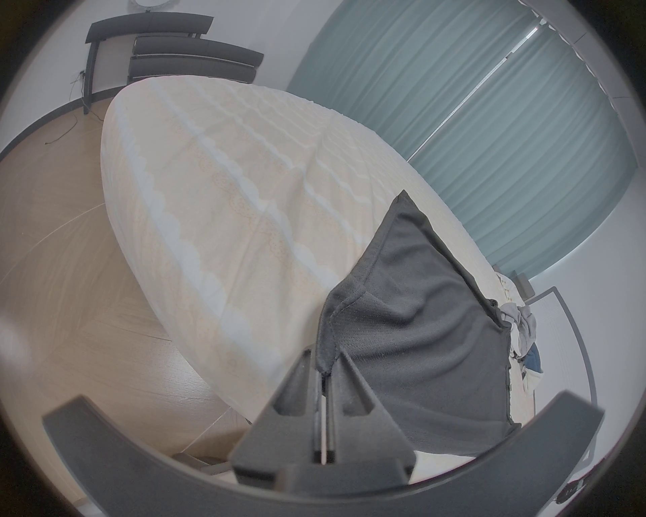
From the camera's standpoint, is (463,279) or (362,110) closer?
(463,279)

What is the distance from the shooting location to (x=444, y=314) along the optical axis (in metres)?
0.194

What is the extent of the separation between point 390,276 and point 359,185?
173mm

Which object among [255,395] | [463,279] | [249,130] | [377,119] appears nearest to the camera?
[255,395]

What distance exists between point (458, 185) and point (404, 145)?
0.587m

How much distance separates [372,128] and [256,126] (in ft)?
5.335

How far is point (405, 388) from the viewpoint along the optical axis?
0.375 ft

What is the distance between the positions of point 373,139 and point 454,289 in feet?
2.912

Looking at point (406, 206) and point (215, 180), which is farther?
point (406, 206)

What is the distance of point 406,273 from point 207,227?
0.673 feet

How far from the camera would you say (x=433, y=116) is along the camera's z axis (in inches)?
40.75

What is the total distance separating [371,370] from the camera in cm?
11.2

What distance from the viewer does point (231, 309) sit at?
0.094 m

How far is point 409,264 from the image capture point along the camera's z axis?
213 mm

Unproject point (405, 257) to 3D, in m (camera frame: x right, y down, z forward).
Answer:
(0.109, -0.001, 0.215)

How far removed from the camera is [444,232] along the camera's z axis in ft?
1.633

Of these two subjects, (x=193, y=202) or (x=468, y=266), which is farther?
(x=468, y=266)

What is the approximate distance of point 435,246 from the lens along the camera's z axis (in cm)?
30.3

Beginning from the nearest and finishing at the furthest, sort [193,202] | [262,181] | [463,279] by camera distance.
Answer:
[193,202], [262,181], [463,279]

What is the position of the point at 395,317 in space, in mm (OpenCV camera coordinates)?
(63, 51, 140)

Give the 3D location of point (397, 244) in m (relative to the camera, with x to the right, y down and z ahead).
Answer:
(0.099, -0.018, 0.218)

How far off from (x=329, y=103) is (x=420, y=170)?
1143 mm

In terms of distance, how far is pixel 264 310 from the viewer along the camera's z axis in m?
0.101
